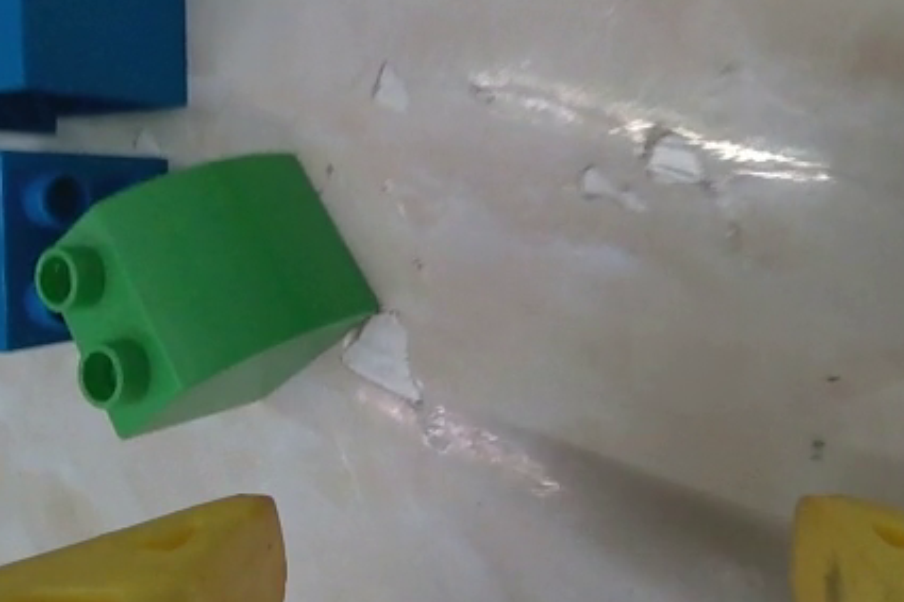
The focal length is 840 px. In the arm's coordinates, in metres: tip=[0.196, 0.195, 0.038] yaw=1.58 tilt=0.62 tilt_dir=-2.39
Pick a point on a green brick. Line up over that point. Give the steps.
Green brick: at (203, 288)
Going straight down, the gripper lands at: (624, 468)
Gap right in the image ≈ -0.057 m
Gap up in the image ≈ 0.026 m
Image right, in the arm's axes = (cos(yaw), sin(yaw)) = (cos(1.58), sin(1.58)) = (-0.009, 1.000)
Image up, in the arm's axes = (-sin(yaw), cos(yaw)) = (-1.000, -0.009)
Move = gap right × image right + gap up × image up = -0.057 × (-0.009, 1.000) + 0.026 × (-1.000, -0.009) = (-0.025, -0.057) m
New position = tip + move = (0.196, 0.195) + (-0.025, -0.057) = (0.171, 0.138) m
Length of the move = √((-0.025)² + (-0.057)²) = 0.062 m
Lined up before moving (within 0.02 m)? 0.062 ≥ 0.02, so no
